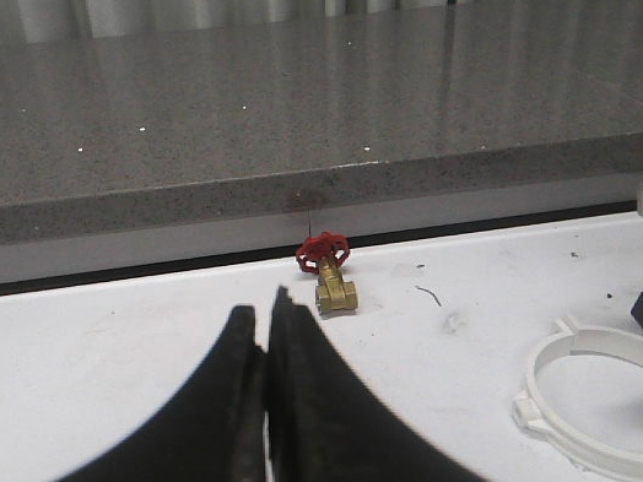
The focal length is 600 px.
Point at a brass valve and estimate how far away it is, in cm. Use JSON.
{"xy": [323, 253], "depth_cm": 56.2}
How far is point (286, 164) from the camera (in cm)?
58.1
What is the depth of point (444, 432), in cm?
41.4
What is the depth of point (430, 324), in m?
0.51
